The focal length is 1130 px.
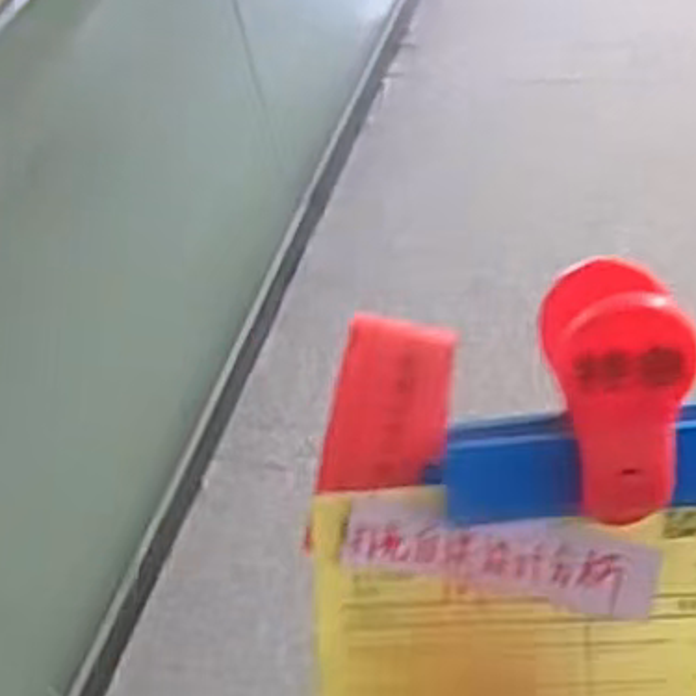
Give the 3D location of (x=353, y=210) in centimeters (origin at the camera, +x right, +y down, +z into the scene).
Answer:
(1.2, -29.2, 237.5)

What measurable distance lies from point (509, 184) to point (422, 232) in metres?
0.238

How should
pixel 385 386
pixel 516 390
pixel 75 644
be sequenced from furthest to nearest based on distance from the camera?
pixel 516 390 > pixel 75 644 > pixel 385 386

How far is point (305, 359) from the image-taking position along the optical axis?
2046mm

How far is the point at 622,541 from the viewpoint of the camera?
275mm

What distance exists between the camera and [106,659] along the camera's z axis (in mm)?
1617

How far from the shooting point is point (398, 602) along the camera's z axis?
283 mm

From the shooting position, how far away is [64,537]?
1.731m

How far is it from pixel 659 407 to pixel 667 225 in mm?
2096

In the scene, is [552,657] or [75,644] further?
[75,644]

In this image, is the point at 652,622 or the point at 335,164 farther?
the point at 335,164

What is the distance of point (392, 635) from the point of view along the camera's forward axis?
28.4 centimetres

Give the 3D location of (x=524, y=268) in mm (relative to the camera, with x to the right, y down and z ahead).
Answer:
(321, -146, 2056)

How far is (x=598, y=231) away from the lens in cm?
223.6

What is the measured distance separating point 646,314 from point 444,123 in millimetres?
2350

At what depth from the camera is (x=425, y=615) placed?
0.284 metres

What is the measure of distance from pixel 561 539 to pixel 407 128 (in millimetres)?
2301

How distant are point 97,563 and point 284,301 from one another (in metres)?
0.633

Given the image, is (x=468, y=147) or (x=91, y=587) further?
(x=468, y=147)

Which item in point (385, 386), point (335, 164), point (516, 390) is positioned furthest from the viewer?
point (335, 164)

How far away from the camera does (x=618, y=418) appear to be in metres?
0.255

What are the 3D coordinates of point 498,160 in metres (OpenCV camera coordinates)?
(0.333, -0.415, 2.481)

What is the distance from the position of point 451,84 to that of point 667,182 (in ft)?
1.803
